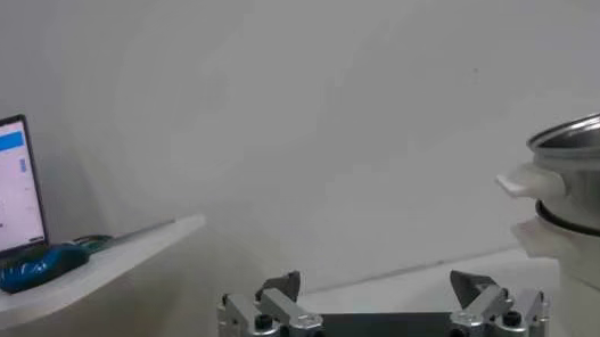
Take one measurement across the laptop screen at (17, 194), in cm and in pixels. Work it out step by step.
Actual size ≈ 24.1 cm
Opposite edges: (17, 115), (17, 247)
Apparent size = 247 - 115 = 132 px
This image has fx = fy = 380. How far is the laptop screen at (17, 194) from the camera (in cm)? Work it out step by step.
Distance = focal length × actual size / apparent size = 380 × 24.1 / 132 = 69.4 cm
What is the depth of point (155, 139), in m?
0.718
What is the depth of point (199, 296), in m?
0.771
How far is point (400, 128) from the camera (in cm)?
67.1
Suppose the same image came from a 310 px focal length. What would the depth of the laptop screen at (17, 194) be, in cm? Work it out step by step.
Distance = focal length × actual size / apparent size = 310 × 24.1 / 132 = 56.6 cm
